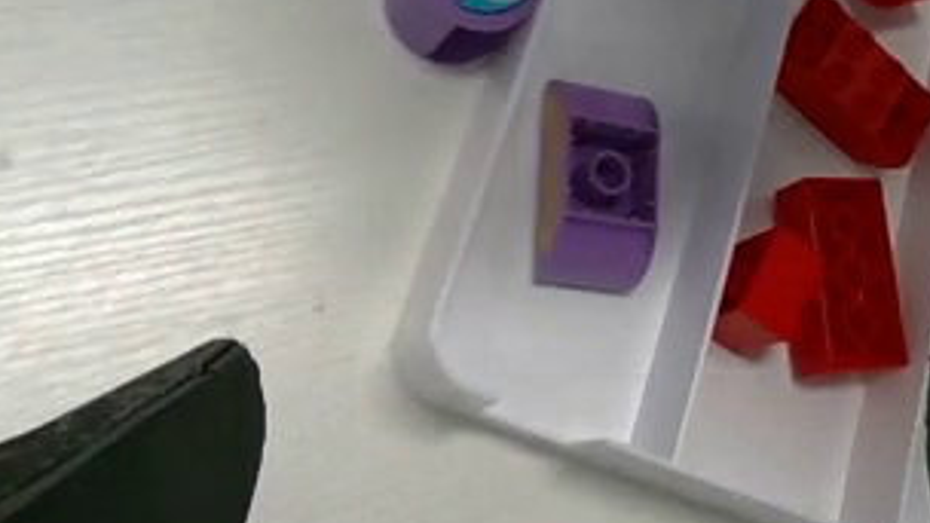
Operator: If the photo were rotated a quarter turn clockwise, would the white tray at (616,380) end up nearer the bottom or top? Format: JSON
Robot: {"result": "bottom"}
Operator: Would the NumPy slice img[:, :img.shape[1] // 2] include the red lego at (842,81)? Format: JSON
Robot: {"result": "no"}
